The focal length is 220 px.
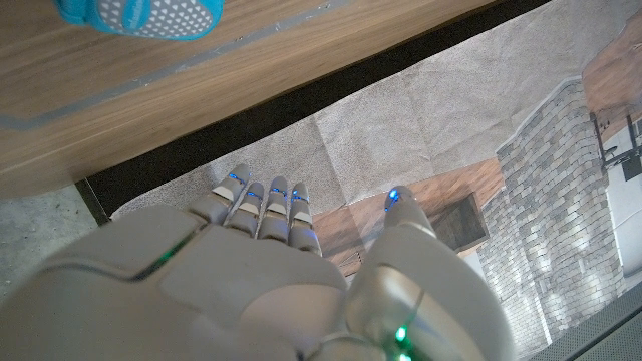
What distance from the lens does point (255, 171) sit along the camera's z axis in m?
0.454

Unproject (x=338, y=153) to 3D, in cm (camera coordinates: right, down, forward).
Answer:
(4.7, -6.4, 48.0)

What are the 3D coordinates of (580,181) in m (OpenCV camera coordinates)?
(0.695, -0.012, 0.587)

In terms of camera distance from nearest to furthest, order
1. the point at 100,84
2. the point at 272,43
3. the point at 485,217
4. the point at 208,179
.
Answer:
the point at 100,84
the point at 272,43
the point at 208,179
the point at 485,217

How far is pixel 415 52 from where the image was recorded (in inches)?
20.05

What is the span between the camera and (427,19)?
0.449 m

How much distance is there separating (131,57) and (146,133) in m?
0.221

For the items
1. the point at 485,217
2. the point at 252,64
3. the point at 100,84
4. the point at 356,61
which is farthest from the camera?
the point at 485,217

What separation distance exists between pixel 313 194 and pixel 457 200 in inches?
13.90

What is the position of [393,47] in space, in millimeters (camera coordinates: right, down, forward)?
(174, -289, 503)

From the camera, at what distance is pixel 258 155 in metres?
0.452

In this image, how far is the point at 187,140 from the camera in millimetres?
476

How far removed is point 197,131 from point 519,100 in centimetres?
75.3

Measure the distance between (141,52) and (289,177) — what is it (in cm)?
29.9

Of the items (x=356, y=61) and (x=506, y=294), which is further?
(x=506, y=294)

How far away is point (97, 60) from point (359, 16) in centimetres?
30.2

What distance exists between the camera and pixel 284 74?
394 millimetres

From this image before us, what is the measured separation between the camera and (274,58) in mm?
321

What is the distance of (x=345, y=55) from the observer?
43.5cm

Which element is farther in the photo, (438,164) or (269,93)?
(438,164)

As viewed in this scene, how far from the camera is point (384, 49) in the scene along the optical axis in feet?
1.637

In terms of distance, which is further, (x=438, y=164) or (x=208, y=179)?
(x=438, y=164)

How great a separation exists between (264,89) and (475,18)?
0.529 m
